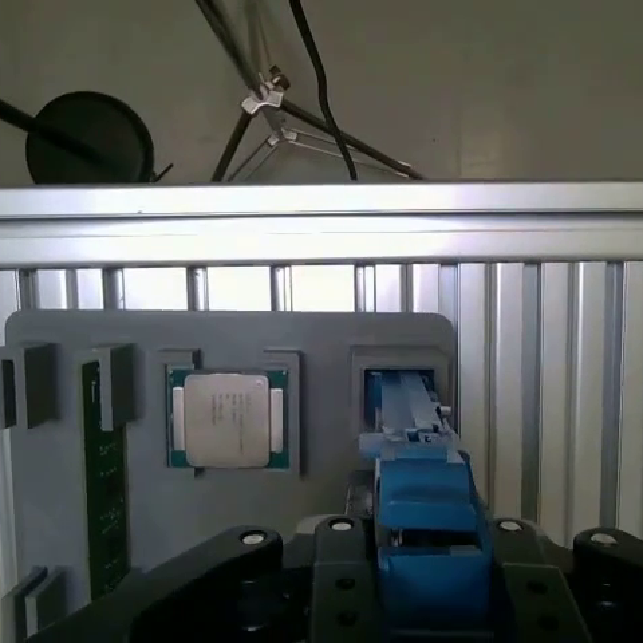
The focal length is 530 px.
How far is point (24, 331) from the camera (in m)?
0.236
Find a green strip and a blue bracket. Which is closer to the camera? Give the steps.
Green strip: pixel (102, 445), depth ~ 22.6 cm
Blue bracket: pixel (436, 549), depth ~ 10.5 cm
Compare the depths: 10.5 < 22.6
Closer: blue bracket
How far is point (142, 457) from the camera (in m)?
0.235
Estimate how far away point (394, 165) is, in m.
0.987
